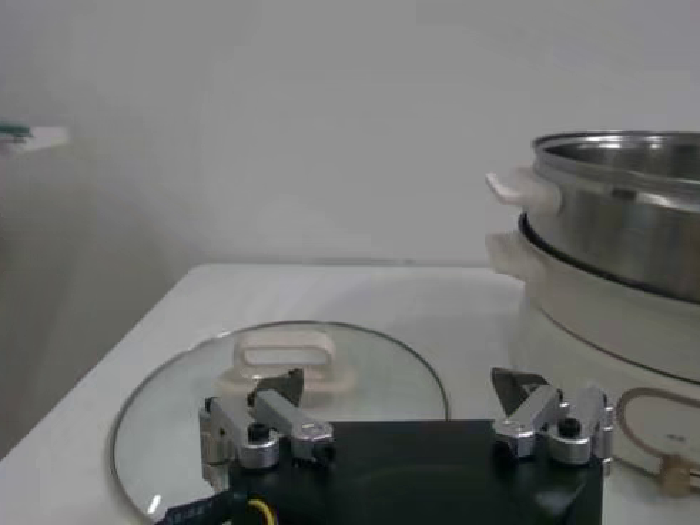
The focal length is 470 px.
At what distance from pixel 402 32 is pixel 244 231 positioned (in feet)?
1.205

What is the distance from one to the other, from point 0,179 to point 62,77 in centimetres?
20.1

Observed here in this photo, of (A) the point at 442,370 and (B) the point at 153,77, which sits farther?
(B) the point at 153,77

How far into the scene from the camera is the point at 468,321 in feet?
1.836

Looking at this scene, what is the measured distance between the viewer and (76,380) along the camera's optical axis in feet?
2.929

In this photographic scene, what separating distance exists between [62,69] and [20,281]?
1.216 ft

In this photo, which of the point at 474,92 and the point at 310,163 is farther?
the point at 310,163

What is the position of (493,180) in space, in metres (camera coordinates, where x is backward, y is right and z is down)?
(-0.381, 0.118, -0.067)

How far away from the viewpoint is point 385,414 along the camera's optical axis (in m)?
0.406

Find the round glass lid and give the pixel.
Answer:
[341,393]

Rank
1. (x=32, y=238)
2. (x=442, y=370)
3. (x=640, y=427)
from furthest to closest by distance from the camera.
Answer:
(x=32, y=238) → (x=442, y=370) → (x=640, y=427)

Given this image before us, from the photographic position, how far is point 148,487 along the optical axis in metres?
0.337

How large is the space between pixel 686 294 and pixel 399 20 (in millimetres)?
493

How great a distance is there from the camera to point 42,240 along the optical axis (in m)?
0.787

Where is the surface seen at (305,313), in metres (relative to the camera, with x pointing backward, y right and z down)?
(-0.590, -0.054, 0.063)

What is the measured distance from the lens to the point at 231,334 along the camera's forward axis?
536 millimetres

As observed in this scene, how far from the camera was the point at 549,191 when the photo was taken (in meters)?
0.344

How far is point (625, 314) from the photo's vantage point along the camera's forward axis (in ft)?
0.995
